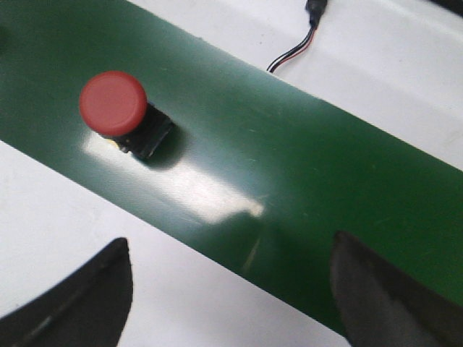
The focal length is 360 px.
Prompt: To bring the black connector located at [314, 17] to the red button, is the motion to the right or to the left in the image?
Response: left

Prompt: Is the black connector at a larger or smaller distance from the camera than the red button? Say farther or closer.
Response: farther

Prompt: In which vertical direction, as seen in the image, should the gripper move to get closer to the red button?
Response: up

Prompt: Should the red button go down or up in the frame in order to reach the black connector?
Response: up

